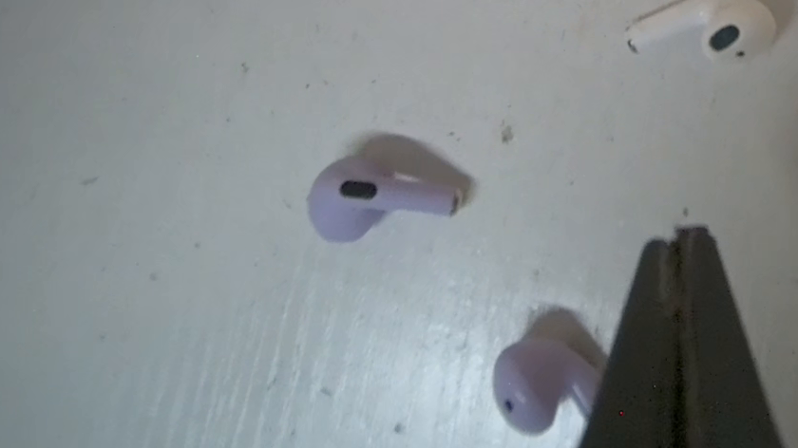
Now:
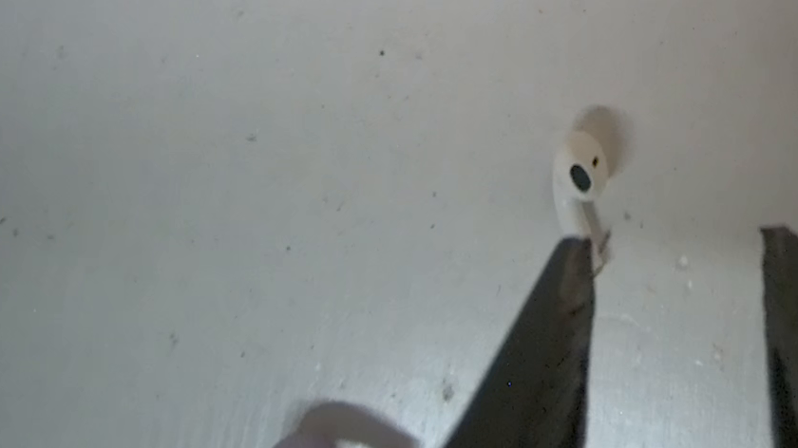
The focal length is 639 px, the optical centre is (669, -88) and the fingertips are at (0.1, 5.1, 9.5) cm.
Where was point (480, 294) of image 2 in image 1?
[543, 38]
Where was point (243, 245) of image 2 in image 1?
out of view
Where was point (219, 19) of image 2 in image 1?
out of view
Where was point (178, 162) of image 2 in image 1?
out of view
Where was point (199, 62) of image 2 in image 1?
out of view
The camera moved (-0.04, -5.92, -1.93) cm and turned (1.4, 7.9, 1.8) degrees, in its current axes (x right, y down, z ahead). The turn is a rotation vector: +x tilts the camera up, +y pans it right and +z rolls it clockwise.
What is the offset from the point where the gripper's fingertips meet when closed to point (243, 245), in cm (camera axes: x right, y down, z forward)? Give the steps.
Same point in image 1: out of view, so can't triangulate
Depth by eye ≈ 17.0 cm
Right of the camera ≈ -11.4 cm
Down from the camera ≈ 8.3 cm
Offset = (right, down, depth) - fingertips = (-11.4, 8.3, 17.0) - (0.1, 5.1, 9.5) = (-11.5, 3.2, 7.5) cm
Would closing now pinch that exact spot? no
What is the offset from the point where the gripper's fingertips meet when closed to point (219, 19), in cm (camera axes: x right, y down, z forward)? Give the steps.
Same point in image 1: out of view, so can't triangulate
Depth by eye ≈ 18.6 cm
Right of the camera ≈ -13.1 cm
Down from the camera ≈ 2.9 cm
Offset = (right, down, depth) - fingertips = (-13.1, 2.9, 18.6) - (0.1, 5.1, 9.5) = (-13.2, -2.2, 9.1) cm
Would closing now pinch that exact spot? no
